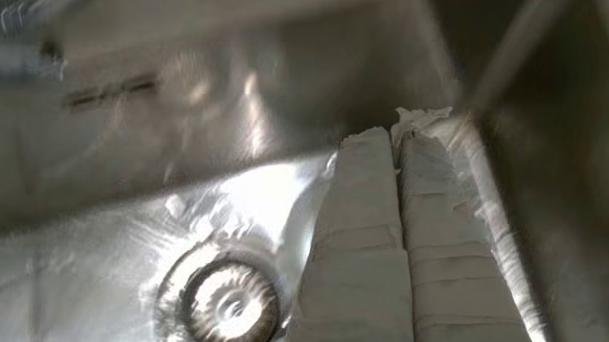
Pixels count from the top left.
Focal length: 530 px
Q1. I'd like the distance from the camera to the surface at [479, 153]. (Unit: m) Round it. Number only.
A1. 0.42

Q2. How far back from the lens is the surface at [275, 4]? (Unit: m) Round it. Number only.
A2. 0.24

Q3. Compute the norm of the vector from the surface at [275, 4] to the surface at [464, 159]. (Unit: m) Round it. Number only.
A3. 0.25

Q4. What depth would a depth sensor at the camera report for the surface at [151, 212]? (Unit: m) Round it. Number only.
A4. 0.44

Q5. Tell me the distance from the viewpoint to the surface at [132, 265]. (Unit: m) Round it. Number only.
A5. 0.44

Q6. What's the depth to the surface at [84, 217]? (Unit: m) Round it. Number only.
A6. 0.44

